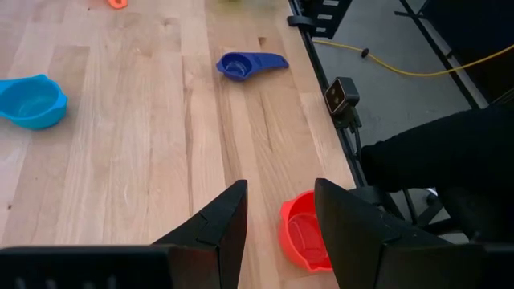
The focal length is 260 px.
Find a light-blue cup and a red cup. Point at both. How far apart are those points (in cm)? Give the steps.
Light-blue cup: pixel (33, 97), depth ~ 33.2 cm
Red cup: pixel (300, 238), depth ~ 31.7 cm
Difference in the image plane ~ 38.5 cm
Depth difference = 33.2 - 31.7 = 1.5 cm
Distance = sqrt(difference in the image plane**2 + depth difference**2) = sqrt(38.5**2 + 1.5**2) = 38.5 cm
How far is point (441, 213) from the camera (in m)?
1.307
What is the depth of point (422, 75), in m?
1.880
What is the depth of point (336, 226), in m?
0.084
